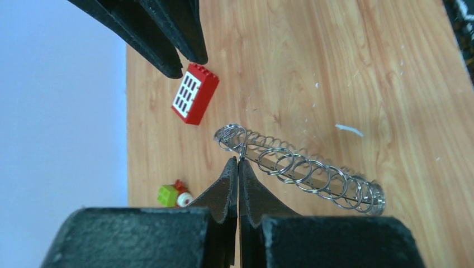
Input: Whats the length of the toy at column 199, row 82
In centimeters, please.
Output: Approximately 10.2 centimeters.
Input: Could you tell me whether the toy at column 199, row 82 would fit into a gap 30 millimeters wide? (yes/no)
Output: no
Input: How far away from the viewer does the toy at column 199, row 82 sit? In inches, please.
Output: The depth is 16.7 inches.
